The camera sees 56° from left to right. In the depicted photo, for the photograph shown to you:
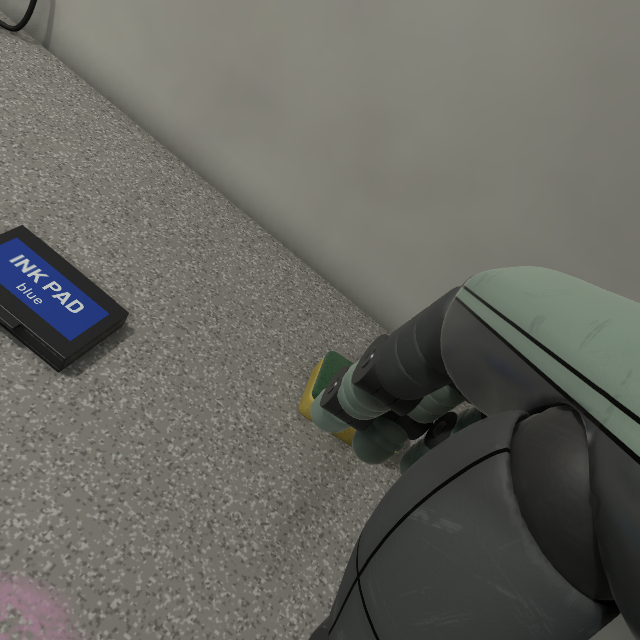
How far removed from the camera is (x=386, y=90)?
0.571 m

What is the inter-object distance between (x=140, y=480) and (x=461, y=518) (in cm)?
36.3

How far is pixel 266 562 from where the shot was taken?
42.4cm

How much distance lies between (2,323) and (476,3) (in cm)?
45.5

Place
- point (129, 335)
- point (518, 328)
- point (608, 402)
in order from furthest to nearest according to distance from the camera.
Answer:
point (129, 335), point (518, 328), point (608, 402)

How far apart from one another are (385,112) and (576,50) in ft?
0.562

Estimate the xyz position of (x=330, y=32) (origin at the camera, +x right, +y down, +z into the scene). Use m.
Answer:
(0.010, -0.269, 0.566)

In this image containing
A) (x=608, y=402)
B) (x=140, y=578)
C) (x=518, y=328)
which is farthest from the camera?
(x=140, y=578)

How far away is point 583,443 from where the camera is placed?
85 mm

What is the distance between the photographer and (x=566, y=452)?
85mm

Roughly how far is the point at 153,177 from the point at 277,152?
0.439ft

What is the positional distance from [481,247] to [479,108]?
0.134 meters

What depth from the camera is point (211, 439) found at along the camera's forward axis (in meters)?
0.466

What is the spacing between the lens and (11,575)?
33.6 cm

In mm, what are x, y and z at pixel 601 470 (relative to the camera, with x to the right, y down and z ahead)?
(36, 19, 78)

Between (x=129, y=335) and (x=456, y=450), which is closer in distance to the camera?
(x=456, y=450)

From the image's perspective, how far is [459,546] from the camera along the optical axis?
88mm

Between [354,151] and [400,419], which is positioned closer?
[400,419]

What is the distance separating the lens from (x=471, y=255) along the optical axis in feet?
2.016

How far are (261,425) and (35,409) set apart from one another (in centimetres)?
17.4

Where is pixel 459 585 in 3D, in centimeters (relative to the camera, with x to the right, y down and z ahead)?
(2.0, 3.8, 8.8)

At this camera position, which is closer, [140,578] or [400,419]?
[400,419]

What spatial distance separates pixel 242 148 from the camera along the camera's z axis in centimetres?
65.6
